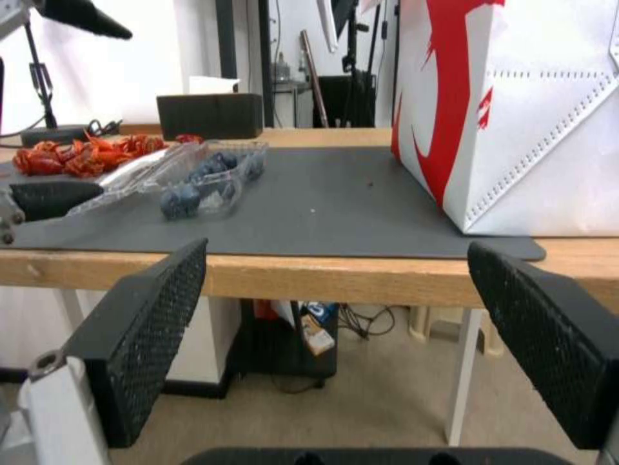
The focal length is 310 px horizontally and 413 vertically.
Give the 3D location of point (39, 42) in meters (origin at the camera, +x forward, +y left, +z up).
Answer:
(0.859, 0.754, 0.404)

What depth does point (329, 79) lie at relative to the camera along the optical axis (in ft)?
8.837

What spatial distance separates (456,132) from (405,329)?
1295 mm

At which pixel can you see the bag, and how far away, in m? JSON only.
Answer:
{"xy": [535, 116], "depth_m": 0.230}

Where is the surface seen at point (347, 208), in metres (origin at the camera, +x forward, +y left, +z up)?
(0.327, -0.039, 0.021)

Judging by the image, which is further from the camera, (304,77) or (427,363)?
(304,77)

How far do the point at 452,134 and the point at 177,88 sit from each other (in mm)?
774

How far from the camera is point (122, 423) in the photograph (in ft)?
0.228

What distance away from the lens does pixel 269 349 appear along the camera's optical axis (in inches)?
48.54

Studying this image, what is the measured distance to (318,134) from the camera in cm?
76.5

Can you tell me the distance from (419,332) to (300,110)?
4.180 feet

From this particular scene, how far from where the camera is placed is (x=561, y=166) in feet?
0.787

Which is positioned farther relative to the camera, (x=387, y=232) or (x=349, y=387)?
(x=349, y=387)

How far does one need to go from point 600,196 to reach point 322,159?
357 millimetres

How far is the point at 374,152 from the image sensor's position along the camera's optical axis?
21.77 inches

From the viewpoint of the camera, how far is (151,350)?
0.263ft

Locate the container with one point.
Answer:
(206,177)

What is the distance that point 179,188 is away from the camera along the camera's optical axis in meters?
0.311

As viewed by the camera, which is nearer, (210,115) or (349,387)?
(210,115)
